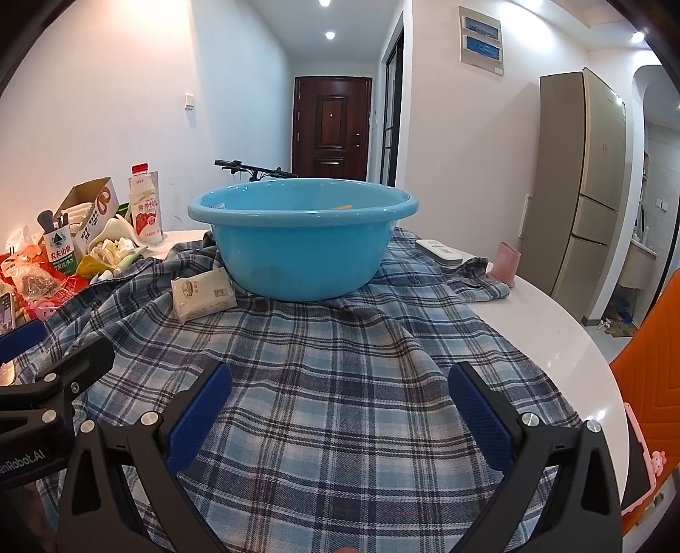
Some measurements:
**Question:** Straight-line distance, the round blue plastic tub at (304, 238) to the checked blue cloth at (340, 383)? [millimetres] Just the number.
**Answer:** 133

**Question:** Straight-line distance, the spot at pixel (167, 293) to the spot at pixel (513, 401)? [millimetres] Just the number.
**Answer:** 398

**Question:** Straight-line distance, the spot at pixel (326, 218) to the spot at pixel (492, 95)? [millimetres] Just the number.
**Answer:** 1761

